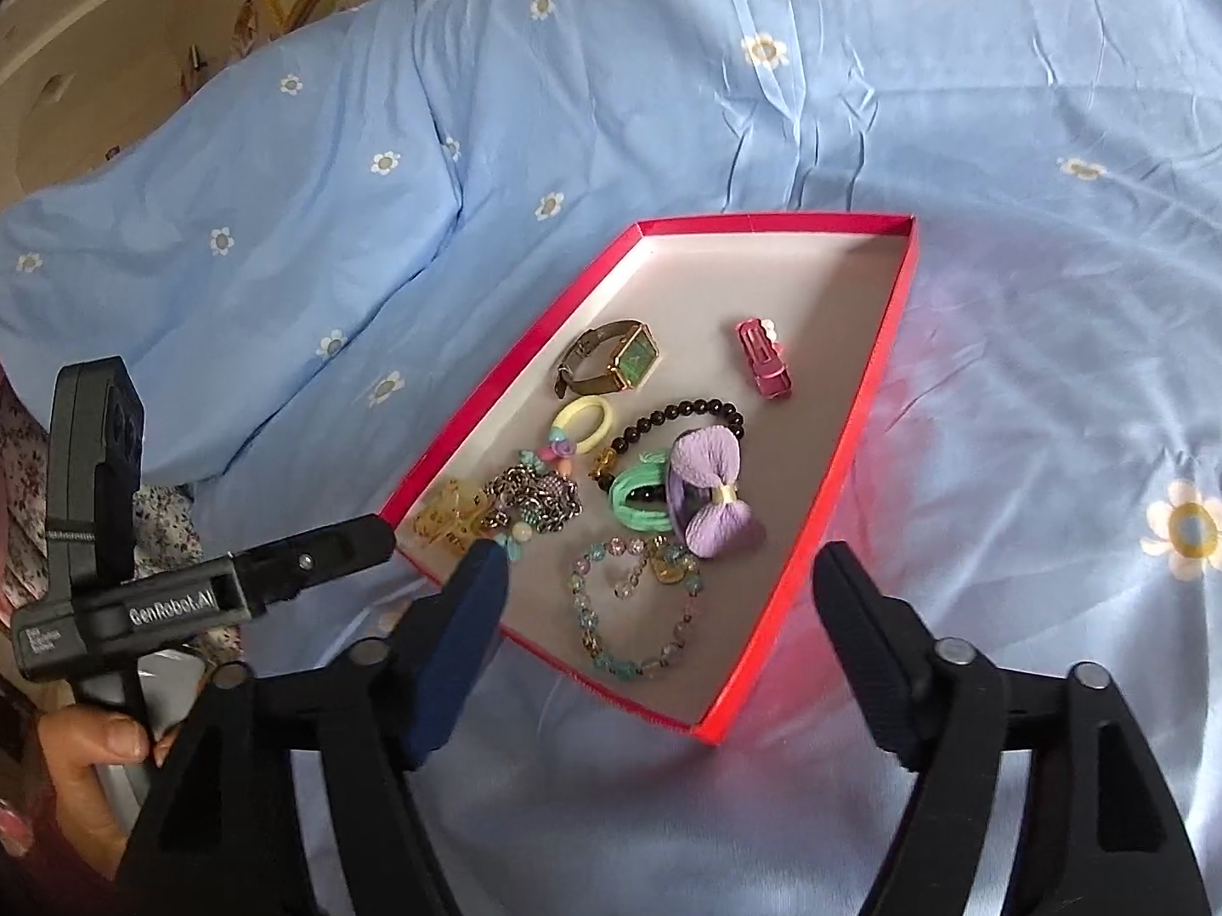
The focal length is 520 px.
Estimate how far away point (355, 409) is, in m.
0.46
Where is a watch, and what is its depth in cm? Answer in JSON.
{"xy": [633, 364], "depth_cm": 28.8}
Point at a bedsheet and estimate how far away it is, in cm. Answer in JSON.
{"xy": [836, 96], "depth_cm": 42.1}
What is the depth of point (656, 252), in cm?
38.7
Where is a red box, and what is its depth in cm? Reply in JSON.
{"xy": [826, 276], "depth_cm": 29.7}
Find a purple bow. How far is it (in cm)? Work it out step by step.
Pixel: (709, 514)
Endpoints: (689, 432), (726, 551)
Apparent size = √((726 - 689)² + (551 - 432)²) = 125 px
Real size ≈ 4.7 cm
Distance = focal length × real size / apparent size = 520 × 4.7 / 125 = 19.6 cm
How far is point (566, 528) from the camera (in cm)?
23.6
